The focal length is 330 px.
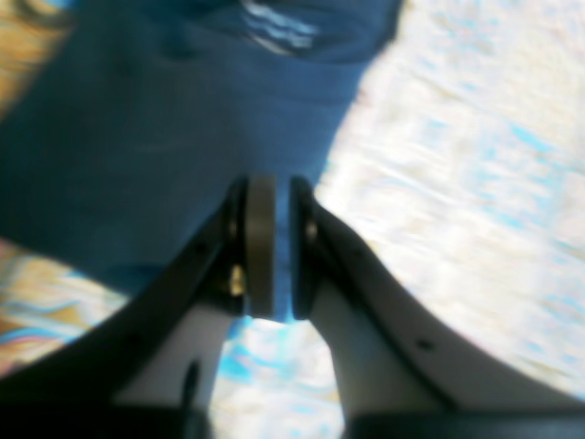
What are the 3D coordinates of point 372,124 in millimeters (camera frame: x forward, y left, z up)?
(247, -58, 69)

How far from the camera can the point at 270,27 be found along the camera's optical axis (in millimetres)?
209

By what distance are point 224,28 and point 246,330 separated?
191mm

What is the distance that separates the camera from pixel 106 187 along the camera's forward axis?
179 mm

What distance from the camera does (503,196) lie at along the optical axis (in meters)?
0.281

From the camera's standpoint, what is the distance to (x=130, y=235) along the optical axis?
183 millimetres

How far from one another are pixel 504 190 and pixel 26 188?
33.3 centimetres

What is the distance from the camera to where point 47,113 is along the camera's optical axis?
0.562 feet

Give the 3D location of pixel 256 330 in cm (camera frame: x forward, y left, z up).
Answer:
(22.0, 2.4, -7.4)

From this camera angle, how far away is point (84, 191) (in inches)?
6.93

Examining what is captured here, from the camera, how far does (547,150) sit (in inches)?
11.68

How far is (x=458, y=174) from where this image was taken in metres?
0.268

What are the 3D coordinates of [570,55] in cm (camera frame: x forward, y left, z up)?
(31.0, -24.8, 14.7)

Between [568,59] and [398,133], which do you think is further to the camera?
[568,59]

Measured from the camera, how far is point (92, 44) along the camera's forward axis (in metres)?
0.182

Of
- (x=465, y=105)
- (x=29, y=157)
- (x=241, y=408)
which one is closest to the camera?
(x=29, y=157)

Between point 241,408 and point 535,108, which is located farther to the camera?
point 535,108

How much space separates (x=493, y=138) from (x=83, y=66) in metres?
0.296

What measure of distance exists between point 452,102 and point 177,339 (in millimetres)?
278

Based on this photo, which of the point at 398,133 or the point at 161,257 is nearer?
the point at 161,257

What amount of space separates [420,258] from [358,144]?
0.097m

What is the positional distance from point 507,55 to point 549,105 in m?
0.059

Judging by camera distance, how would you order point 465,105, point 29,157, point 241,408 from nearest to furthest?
point 29,157
point 241,408
point 465,105
